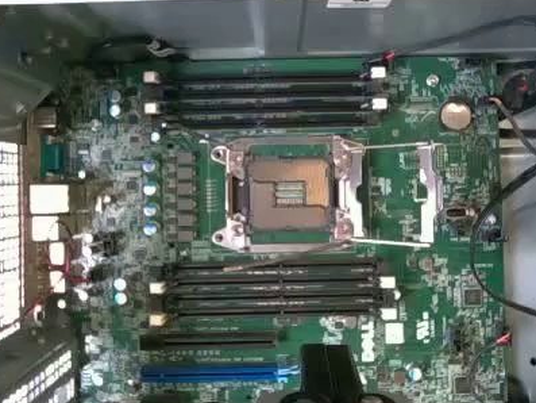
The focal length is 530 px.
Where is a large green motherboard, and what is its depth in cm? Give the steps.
Location: (219, 168)
Opposite edges: (75, 260), (470, 223)
Apparent size = sqrt((470 - 75)**2 + (260 - 223)**2) = 397 px
True size ~ 26.6 cm
Distance = focal length * true size / apparent size = 530 * 26.6 / 397 = 35.5 cm
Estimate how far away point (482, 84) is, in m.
0.360
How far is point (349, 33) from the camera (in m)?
0.306
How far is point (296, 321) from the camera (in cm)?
35.4
